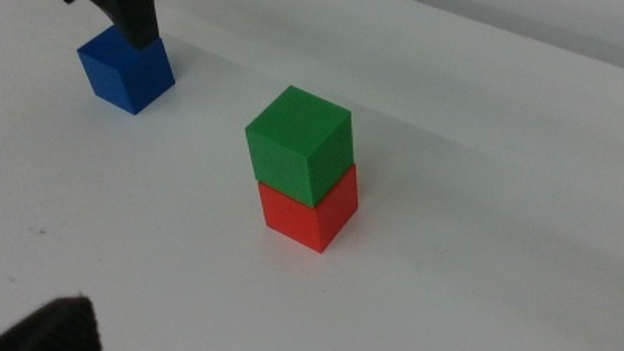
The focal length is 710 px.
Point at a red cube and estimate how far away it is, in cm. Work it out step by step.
Pixel: (309, 213)
Edge pixels: (266, 222), (358, 204)
Span in pixels = sqrt((358 - 266)**2 + (222 - 204)**2) = 94 px
Real span ~ 6.7 cm
Distance = focal length * real span / span in pixels = 710 * 6.7 / 94 = 50.6 cm
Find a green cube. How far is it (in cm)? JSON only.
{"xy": [298, 142], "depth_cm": 44.2}
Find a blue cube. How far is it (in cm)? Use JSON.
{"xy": [125, 70], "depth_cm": 58.5}
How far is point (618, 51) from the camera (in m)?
0.702
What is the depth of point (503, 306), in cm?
47.8
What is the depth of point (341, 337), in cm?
46.5
